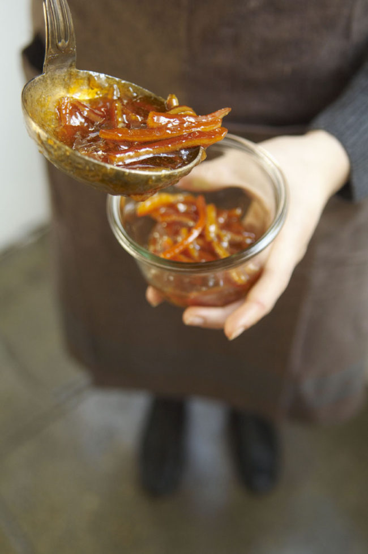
distance from the candied orange peel strip located at (156,132) to the glass jar located at (227,270)? Answer: Roughly 9.5 cm in a straight line.
Is the glass jar out past 94 cm from the camera? Answer: no
In the actual world, the spot at (86,217) is how far from the clear glass jar rim located at (231,259)? Answer: About 19.7 cm, straight-line.
what depth is the clear glass jar rim at Answer: It's roughly 44.1 cm from the lens.
Depth estimate for the candied orange peel strip located at (156,132), please. Answer: Roughly 40.4 cm.
Distance of the spot at (299,229) from the lens? Answer: 47.8 cm, roughly.
Less than 80 cm from the camera: is that where the spot at (112,33) is? Answer: yes
